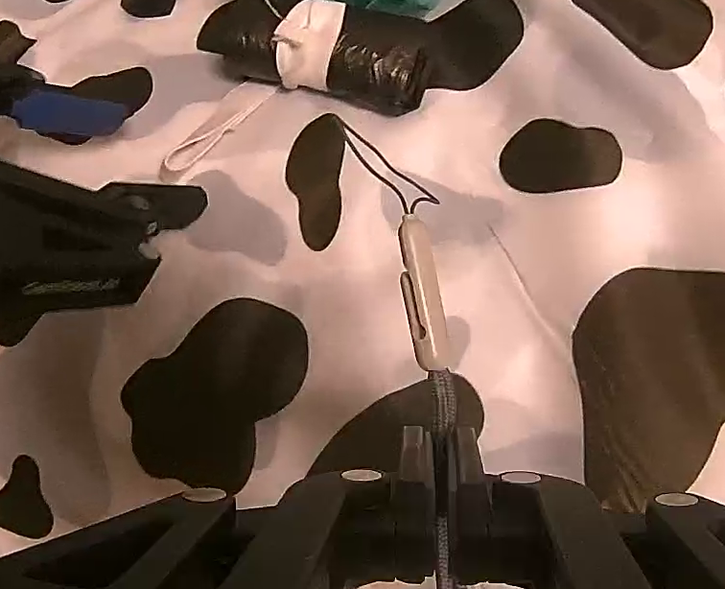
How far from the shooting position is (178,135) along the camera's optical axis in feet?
1.04

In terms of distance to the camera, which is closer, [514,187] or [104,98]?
[514,187]

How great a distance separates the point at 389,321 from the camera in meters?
0.25

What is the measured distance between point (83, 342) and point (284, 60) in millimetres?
142

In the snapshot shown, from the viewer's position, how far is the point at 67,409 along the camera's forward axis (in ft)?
0.85

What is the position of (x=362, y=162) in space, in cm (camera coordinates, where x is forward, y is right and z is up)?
(29.0, 0.0, 5.4)

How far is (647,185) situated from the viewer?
0.25 metres

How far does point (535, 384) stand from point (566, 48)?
6.16 inches

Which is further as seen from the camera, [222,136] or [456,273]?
[222,136]

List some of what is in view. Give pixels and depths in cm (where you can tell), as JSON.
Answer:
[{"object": "white tag", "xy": [423, 294], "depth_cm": 15.3}, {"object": "grey braided cord", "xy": [441, 385]}]

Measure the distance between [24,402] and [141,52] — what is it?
19.1 cm

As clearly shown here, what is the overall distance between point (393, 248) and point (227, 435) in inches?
3.60

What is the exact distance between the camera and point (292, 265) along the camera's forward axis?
0.886 ft

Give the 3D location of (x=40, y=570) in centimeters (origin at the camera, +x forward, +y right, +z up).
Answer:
(6.9, -3.6, -3.0)

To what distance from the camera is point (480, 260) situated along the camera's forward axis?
0.847ft

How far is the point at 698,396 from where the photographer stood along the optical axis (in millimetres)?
209

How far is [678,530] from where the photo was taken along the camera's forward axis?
0.07 meters

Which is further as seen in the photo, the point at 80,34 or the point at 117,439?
the point at 80,34
